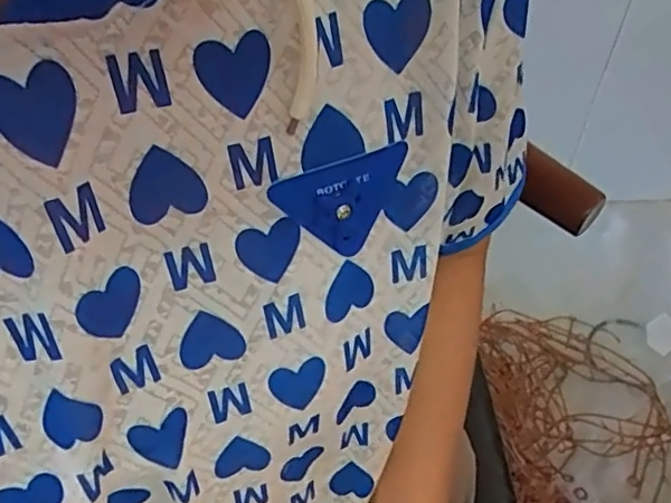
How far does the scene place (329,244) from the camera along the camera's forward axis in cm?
26.1

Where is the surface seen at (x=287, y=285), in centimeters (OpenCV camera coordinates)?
(-2.0, 1.4, 26.2)

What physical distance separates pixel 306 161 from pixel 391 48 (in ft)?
0.17

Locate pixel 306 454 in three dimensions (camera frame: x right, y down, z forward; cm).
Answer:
(-1.5, 10.5, 32.9)

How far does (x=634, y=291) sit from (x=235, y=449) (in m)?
1.10

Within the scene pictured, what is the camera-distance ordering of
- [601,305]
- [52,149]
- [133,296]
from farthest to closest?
[601,305] → [133,296] → [52,149]

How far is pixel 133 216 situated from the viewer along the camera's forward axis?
0.22 m

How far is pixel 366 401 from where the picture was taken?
0.33m

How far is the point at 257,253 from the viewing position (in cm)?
24.8

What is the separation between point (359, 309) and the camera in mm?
286

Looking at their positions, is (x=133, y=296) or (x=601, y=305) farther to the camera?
(x=601, y=305)

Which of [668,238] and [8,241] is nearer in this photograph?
[8,241]

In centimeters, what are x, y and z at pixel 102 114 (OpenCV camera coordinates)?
(-7.2, -4.2, 19.7)

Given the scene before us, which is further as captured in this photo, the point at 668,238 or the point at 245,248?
the point at 668,238

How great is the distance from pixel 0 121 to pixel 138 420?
0.433 feet

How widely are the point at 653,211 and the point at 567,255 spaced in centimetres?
25.8

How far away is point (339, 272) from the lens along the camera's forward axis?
27.1cm

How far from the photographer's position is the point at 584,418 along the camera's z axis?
3.445 ft

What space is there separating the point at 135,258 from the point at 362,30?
11.6cm

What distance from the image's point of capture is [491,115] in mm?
293

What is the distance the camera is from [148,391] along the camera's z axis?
0.26m

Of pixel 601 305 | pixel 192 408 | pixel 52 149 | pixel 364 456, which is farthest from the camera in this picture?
pixel 601 305

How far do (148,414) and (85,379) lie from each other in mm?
39
